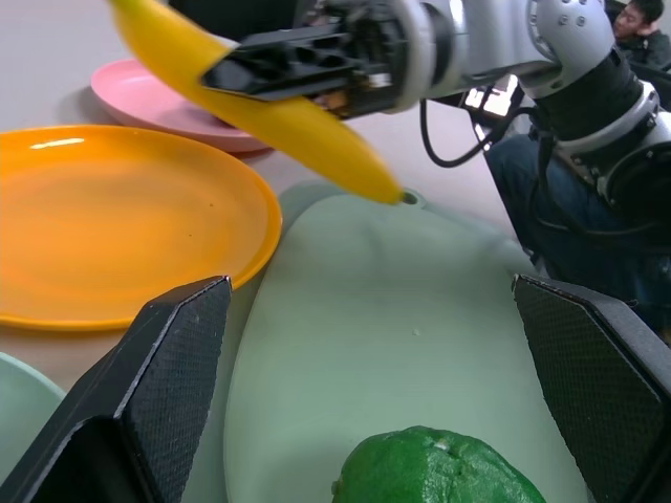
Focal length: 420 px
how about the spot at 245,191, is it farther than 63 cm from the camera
No
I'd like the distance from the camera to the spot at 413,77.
20.0 cm
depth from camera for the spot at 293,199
32.1 cm
